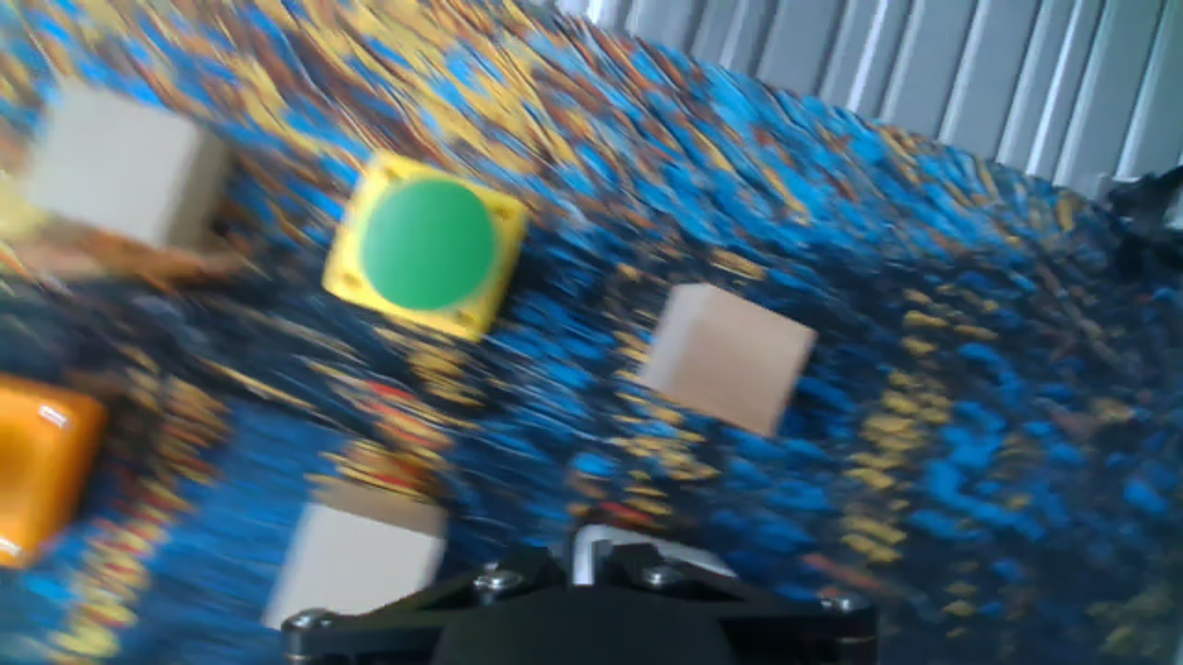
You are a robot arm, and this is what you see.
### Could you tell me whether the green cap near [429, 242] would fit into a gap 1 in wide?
No.

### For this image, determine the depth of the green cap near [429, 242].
Approximately 35.6 cm.

